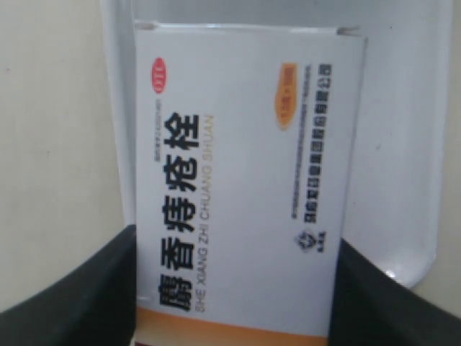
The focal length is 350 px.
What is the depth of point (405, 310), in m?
0.072
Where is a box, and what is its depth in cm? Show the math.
Location: (247, 107)
Endpoints: (136, 184), (346, 184)
Size in the image = 346 - 136 = 210 px
Physical size ≈ 5.7 cm
Distance from the camera = focal length * physical size / size in the image = 350 * 5.7 / 210 = 9.5 cm
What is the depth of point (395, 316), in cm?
6.9
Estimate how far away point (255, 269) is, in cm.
9.7
